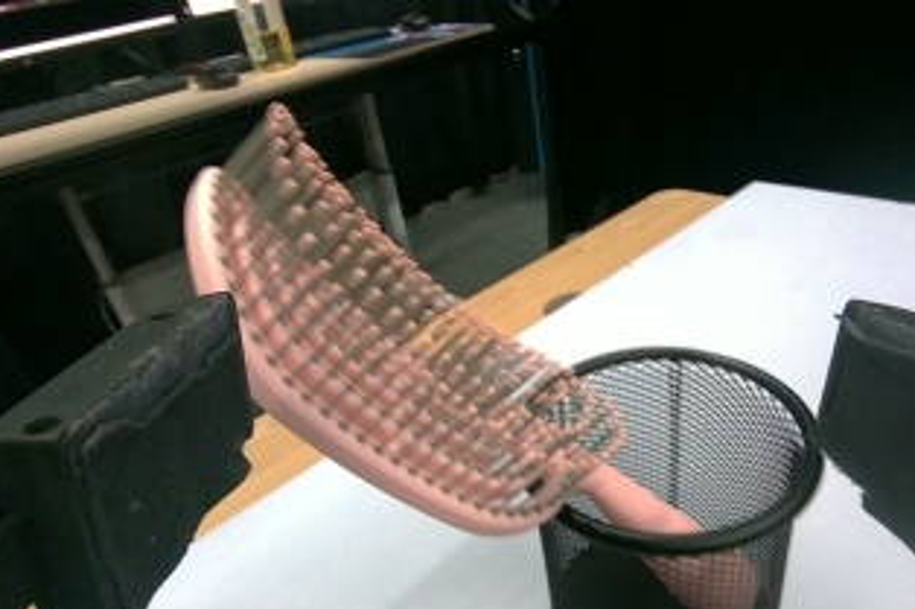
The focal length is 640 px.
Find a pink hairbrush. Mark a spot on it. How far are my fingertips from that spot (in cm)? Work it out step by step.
Where the fingertips would meet: pixel (545, 360), depth ≈ 11.2 cm
Pink hairbrush: pixel (470, 426), depth ≈ 15.5 cm
Forward = object depth - fingertip depth = 15.5 - 11.2 = 4.3 cm
Right of the fingertips ≈ -1.4 cm
Down from the fingertips ≈ 1.7 cm
Total distance = √(forward² + right² + down²) = √(4.3² + (-1.4)² + 1.7²) = 4.8 cm
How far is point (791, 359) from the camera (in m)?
0.371
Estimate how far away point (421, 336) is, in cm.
15.0
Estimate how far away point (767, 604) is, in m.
0.197
